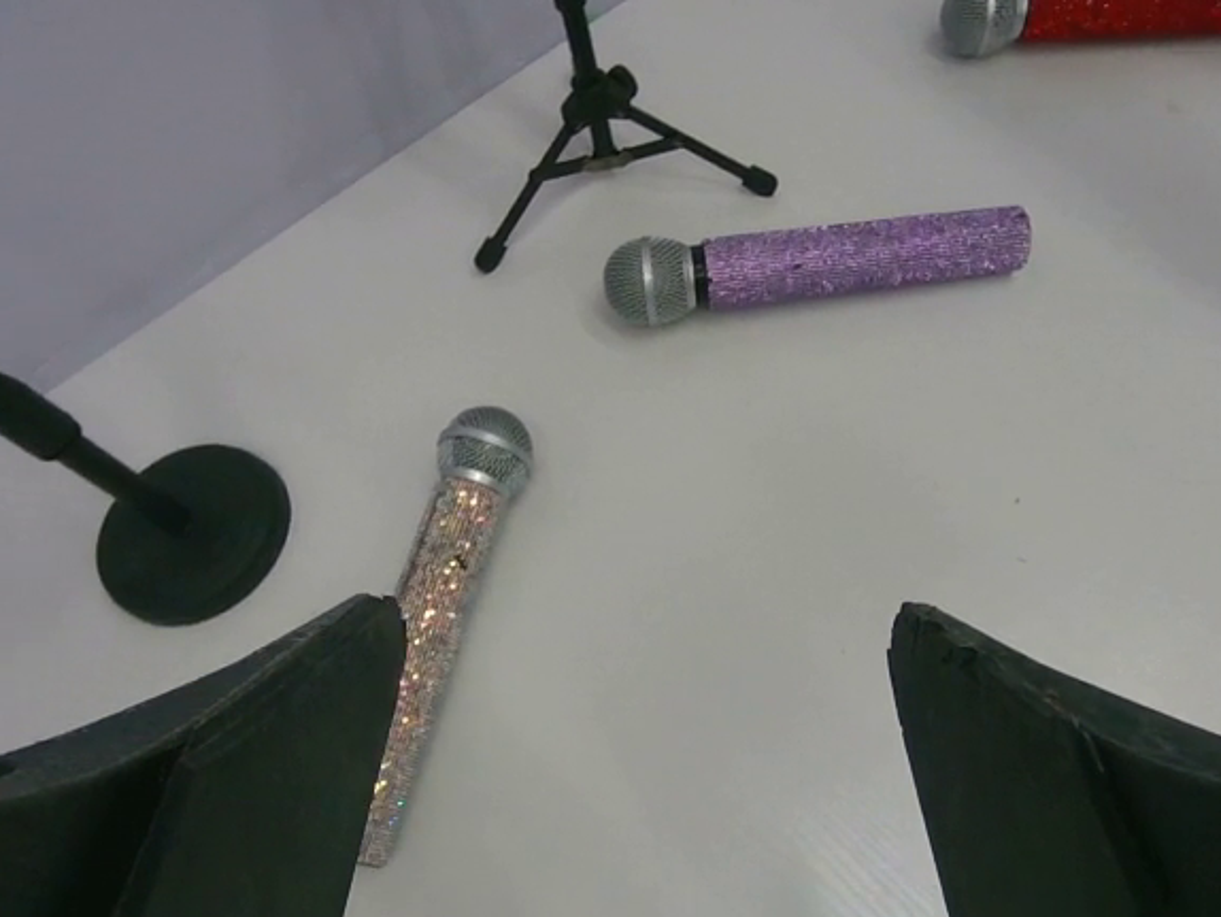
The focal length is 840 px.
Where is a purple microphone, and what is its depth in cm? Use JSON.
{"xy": [658, 277], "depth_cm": 46.1}
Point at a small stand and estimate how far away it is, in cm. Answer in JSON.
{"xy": [196, 526], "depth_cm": 45.9}
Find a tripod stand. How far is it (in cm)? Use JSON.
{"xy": [603, 94], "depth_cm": 49.9}
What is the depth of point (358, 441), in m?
0.491
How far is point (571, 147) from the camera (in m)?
0.578
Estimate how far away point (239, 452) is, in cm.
48.4
